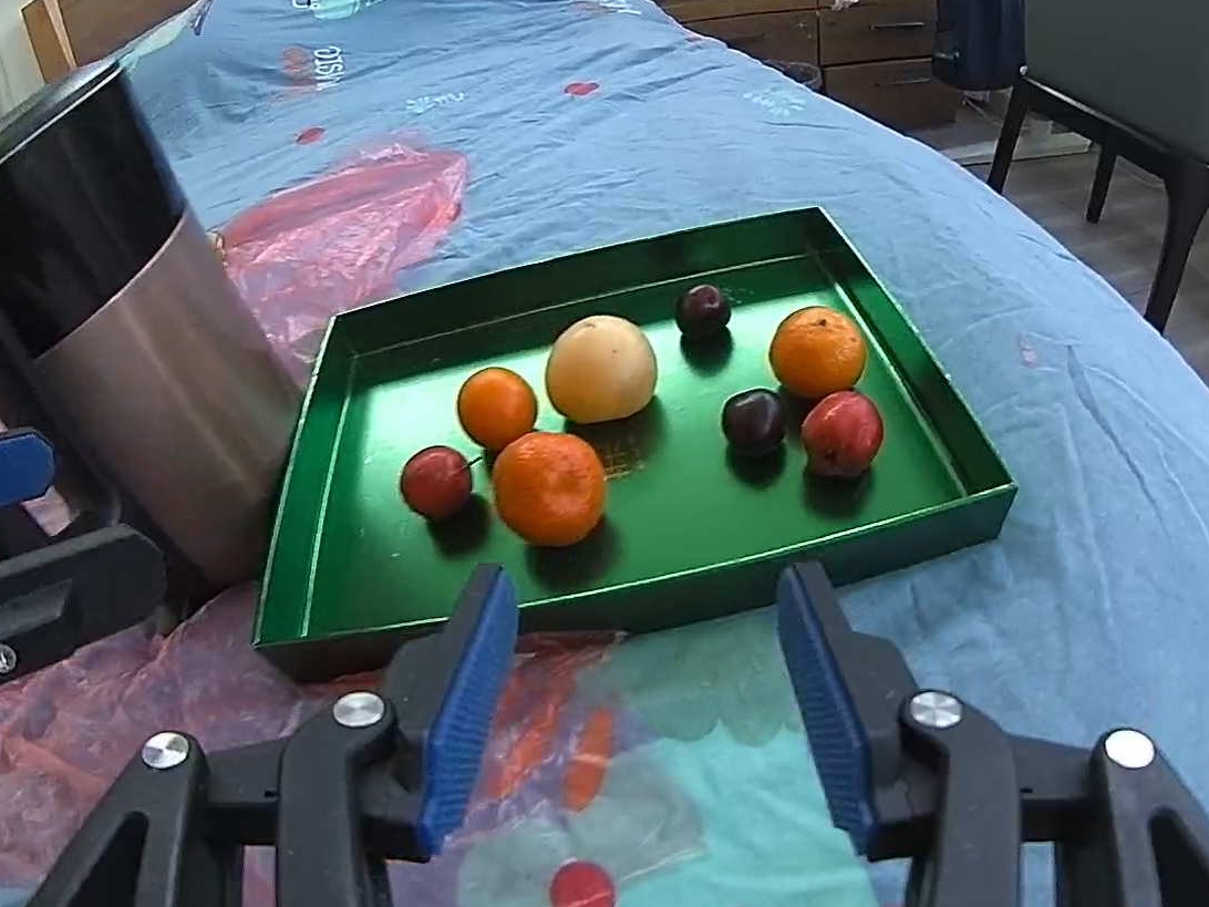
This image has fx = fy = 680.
From the camera's angle, does the red apple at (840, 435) head right if it's pushed at the orange at (545, 476)?
A: no
B: yes
A
Of two statements, 'the red apple is left of the centre' and 'the red apple is right of the centre', which is false, the second or the first?
A: the second
B: the first
B
With only a small cloth at hand, which would be harder to cover completely, the red apple or the green tray at (699, 531)?
A: the red apple
B: the green tray
B
A tally swapped the sizes of the two items. Which item, the green tray at (699, 531) or the red apple, did it record as the large one?
A: the green tray
B: the red apple
B
